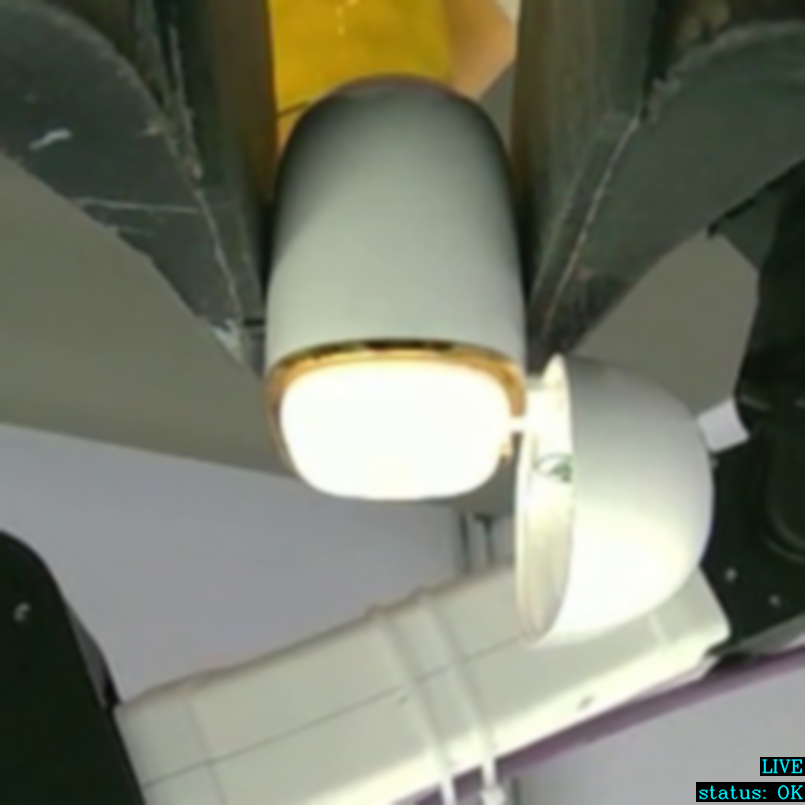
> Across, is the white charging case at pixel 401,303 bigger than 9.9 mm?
Yes.
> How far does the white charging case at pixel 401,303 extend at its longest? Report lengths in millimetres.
40
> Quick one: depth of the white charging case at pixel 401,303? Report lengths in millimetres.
117
